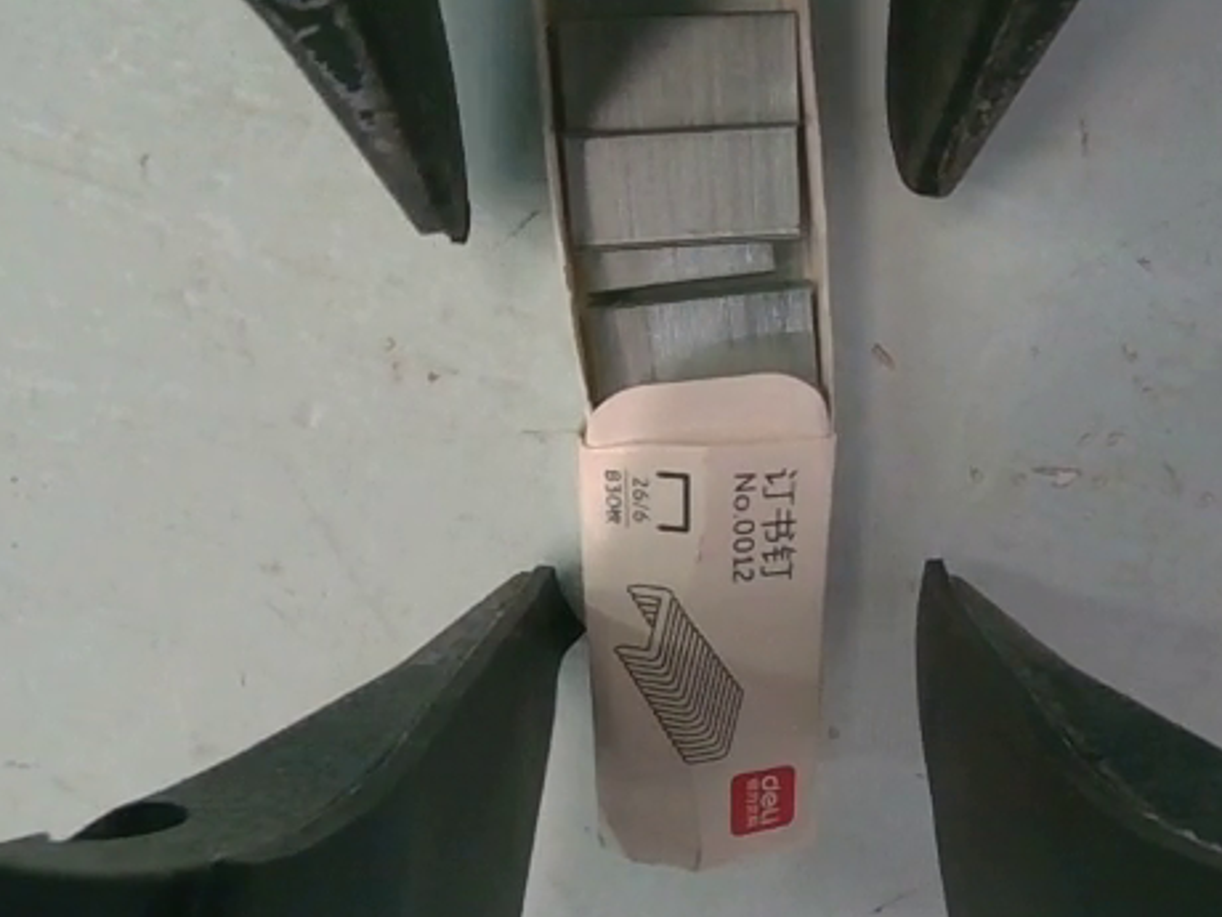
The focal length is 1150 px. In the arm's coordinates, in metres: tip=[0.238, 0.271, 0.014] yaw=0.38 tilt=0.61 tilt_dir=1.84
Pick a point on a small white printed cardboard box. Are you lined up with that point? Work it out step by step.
Small white printed cardboard box: at (705, 455)
Spot straight below the gripper: (730, 606)
Gap right in the image ≈ -0.004 m
Gap up in the image ≈ 0.024 m
Image right, in the arm's axes = (cos(yaw), sin(yaw)) = (cos(0.38), sin(0.38)) = (0.929, 0.371)
Image up, in the arm's axes = (-sin(yaw), cos(yaw)) = (-0.371, 0.929)
Move = gap right * image right + gap up * image up = -0.004 * (0.929, 0.371) + 0.024 * (-0.371, 0.929) = (-0.013, 0.021) m
New position = tip + move = (0.238, 0.271) + (-0.013, 0.021) = (0.225, 0.292) m
Distance to move = sqrt((-0.013)^2 + 0.021^2) = 0.025 m
Lined up (within 0.02 m)? 0.025 >= 0.02, so no
